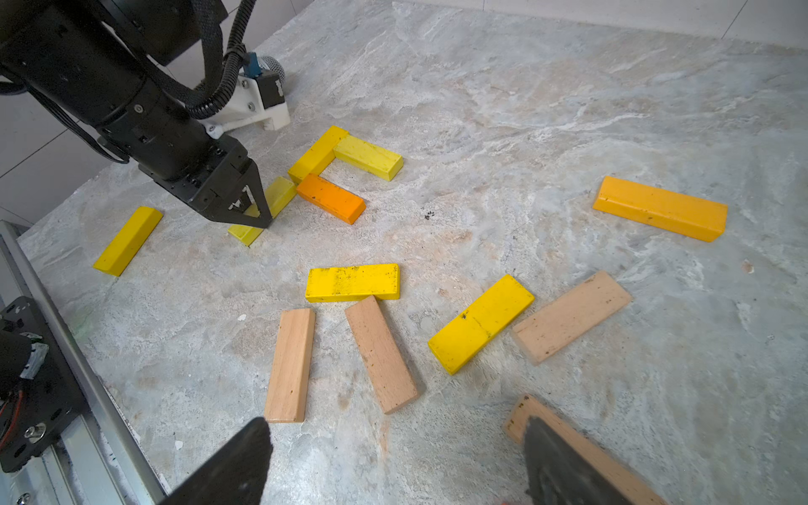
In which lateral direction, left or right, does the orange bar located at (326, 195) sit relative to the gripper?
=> From what I can see, left.
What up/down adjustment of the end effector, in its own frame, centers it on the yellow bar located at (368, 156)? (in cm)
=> Move the gripper 4.5 cm up.
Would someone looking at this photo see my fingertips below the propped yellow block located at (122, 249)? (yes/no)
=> Yes.
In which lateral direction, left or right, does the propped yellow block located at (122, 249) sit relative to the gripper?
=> From what I can see, left.
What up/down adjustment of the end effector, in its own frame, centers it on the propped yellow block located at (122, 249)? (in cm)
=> It's 5.0 cm down.
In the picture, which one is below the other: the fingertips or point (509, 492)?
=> Point (509, 492) appears below the fingertips in the picture.
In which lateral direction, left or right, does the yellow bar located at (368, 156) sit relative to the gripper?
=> From what I can see, left.
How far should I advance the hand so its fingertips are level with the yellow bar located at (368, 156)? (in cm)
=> Something like 30.3 cm.
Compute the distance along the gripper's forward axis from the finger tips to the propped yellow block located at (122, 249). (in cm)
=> Close to 25.8 cm.
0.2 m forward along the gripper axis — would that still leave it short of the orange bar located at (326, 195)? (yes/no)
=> yes
